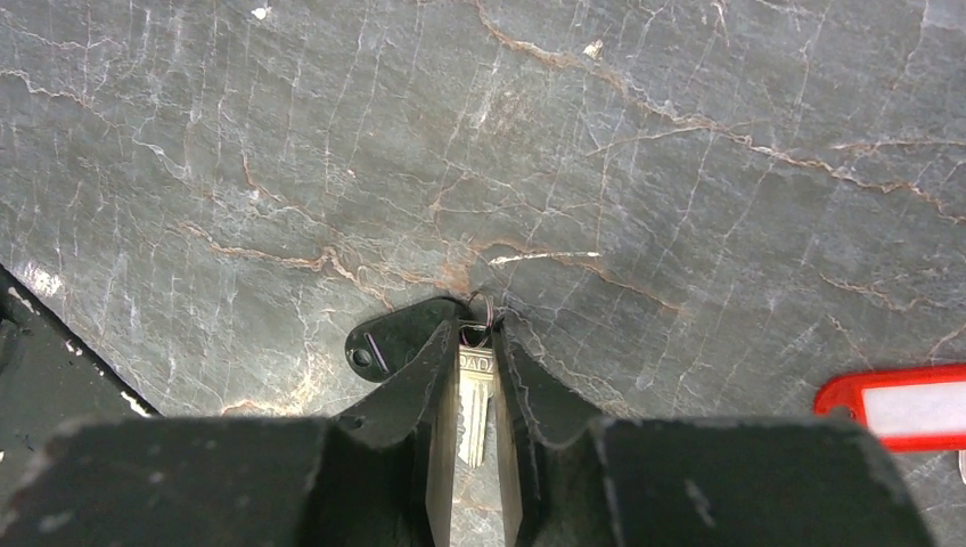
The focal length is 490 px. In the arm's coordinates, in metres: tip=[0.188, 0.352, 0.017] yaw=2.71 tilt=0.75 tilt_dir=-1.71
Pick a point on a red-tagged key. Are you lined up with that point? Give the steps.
Red-tagged key: at (907, 403)
Where the gripper would land if lowered vertically: (482, 323)
Error right in the image ~ 0.115 m
Error up in the image ~ -0.013 m
Image right, in the arm's axes = (cos(yaw), sin(yaw)) = (cos(2.71), sin(2.71)) = (-0.908, 0.418)
Image up, in the arm's axes = (-sin(yaw), cos(yaw)) = (-0.418, -0.908)
Move = error right * image right + error up * image up = 0.115 * (-0.908, 0.418) + (-0.013) * (-0.418, -0.908) = (-0.099, 0.060) m
New position = tip + move = (0.188, 0.352) + (-0.099, 0.060) = (0.089, 0.412) m
Length of the move = sqrt((-0.099)**2 + 0.060**2) = 0.116 m
Lined up (within 0.02 m)? 0.116 >= 0.02, so no
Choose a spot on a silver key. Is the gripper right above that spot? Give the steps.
Silver key: at (477, 364)
Where the gripper would land if lowered vertically: (482, 323)
Error right in the image ~ -0.002 m
Error up in the image ~ -0.014 m
Image right, in the arm's axes = (cos(yaw), sin(yaw)) = (cos(2.71), sin(2.71)) = (-0.908, 0.418)
Image up, in the arm's axes = (-sin(yaw), cos(yaw)) = (-0.418, -0.908)
Move = error right * image right + error up * image up = -0.002 * (-0.908, 0.418) + (-0.014) * (-0.418, -0.908) = (0.008, 0.012) m
New position = tip + move = (0.188, 0.352) + (0.008, 0.012) = (0.196, 0.364) m
Length of the move = sqrt(0.008**2 + 0.012**2) = 0.014 m
Lined up (within 0.02 m)? 0.014 < 0.02, so yes
